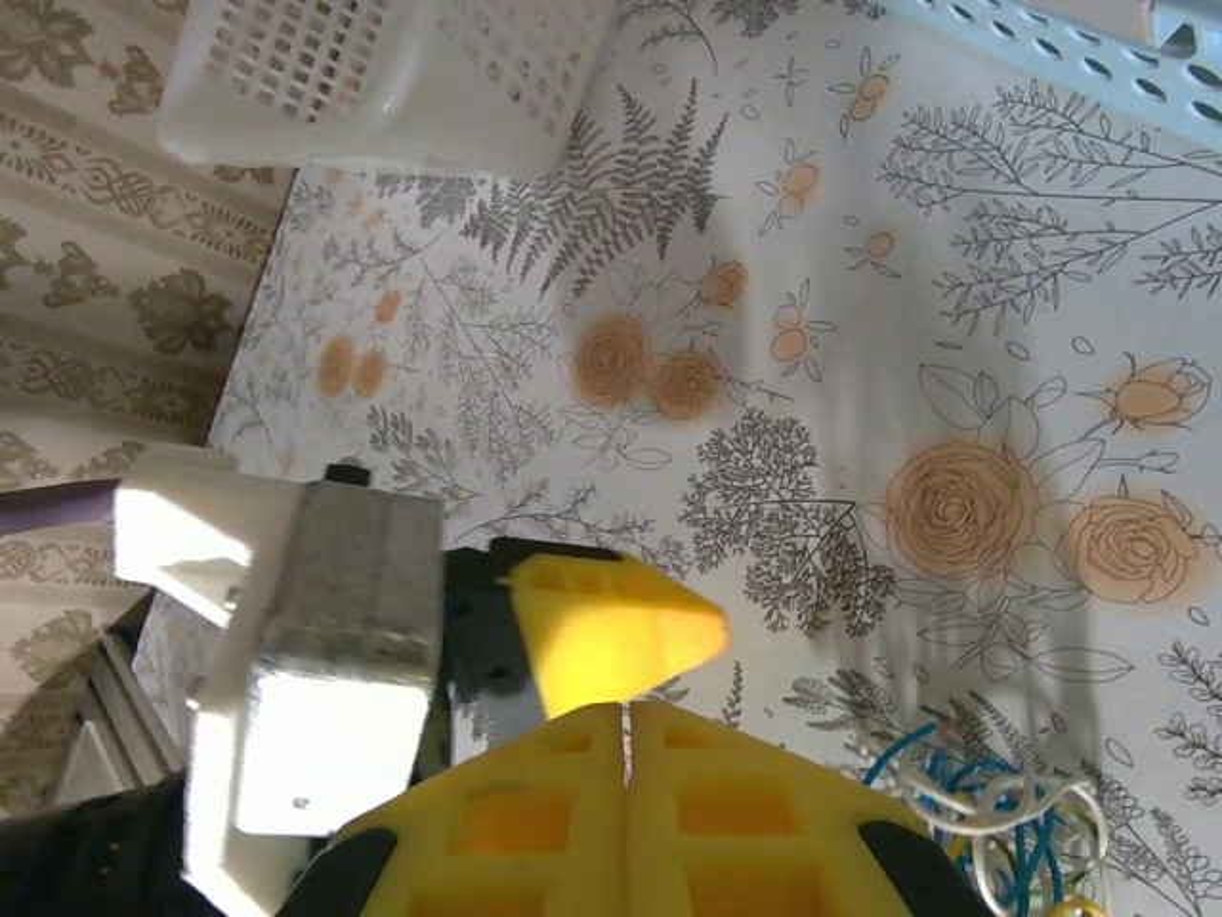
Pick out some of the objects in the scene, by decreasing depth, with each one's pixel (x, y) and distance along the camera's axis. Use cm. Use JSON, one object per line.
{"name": "patterned beige curtain", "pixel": [128, 272], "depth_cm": 54.1}
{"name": "white plastic basket", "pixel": [445, 86], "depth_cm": 26.3}
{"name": "blue and white wire bundle", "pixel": [1030, 843], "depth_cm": 18.0}
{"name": "white plastic basket", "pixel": [1173, 81], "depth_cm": 16.7}

